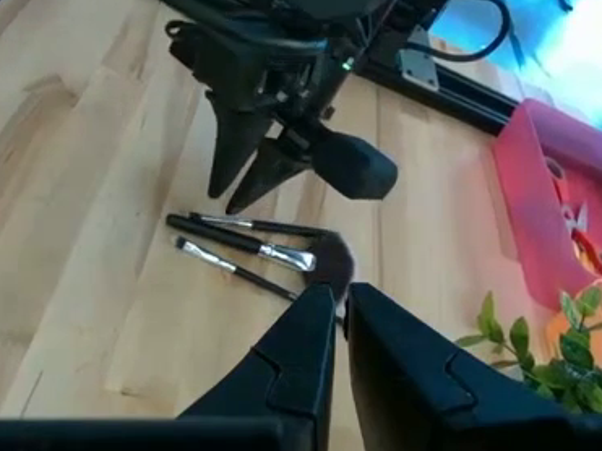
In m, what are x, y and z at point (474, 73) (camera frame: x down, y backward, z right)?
(-0.210, -0.730, 0.240)

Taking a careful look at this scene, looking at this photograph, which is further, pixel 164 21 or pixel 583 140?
pixel 583 140

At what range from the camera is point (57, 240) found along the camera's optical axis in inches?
13.58

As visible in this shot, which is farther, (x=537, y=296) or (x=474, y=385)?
(x=537, y=296)

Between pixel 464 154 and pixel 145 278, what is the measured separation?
413 millimetres

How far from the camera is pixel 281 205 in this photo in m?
0.448

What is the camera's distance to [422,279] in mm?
466

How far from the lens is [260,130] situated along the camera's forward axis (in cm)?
38.3

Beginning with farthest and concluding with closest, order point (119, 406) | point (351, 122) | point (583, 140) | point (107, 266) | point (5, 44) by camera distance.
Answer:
point (583, 140)
point (351, 122)
point (5, 44)
point (107, 266)
point (119, 406)

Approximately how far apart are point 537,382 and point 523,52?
11.247ft

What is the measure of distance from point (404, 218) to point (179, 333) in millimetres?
252

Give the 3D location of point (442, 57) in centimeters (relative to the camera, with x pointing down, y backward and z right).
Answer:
(-21.0, -66.2, 17.7)

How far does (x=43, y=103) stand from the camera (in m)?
0.405

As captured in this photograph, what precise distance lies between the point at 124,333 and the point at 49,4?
12.79 inches

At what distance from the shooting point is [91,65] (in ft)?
1.477

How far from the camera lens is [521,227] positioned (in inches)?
21.98

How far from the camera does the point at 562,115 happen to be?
0.637 metres

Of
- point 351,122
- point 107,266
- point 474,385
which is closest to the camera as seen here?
point 474,385

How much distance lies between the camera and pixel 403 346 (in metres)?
0.076

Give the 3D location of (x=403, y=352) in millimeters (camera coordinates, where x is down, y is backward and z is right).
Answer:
(18, -74, 14)

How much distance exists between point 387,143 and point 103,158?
29.6cm

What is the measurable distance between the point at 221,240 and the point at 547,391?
9.38 inches

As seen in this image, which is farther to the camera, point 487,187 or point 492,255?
point 487,187
